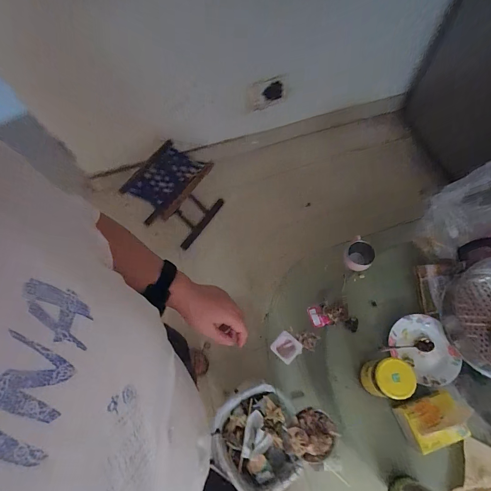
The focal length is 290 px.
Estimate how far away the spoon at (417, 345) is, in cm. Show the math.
Edge pixels: (380, 348), (434, 347)
Real size parallel to the image plane ≈ 14.2 cm
Apparent size = √((434 − 380)² + (348 − 347)²) = 54 px
Depth = focal length × real size ÷ apparent size = 290 × 14.2 ÷ 54 = 76.3 cm
